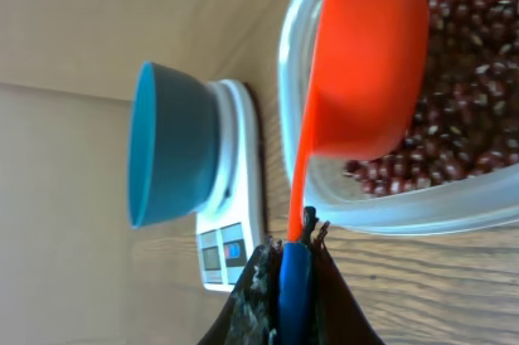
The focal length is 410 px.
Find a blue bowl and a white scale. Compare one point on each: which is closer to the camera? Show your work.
Blue bowl: pixel (174, 115), depth: about 35.6 cm
White scale: pixel (229, 232), depth: about 39.5 cm
Comparison: 35.6 < 39.5
Closer: blue bowl
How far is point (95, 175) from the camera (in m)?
1.13
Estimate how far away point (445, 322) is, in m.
0.20
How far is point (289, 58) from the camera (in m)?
0.20
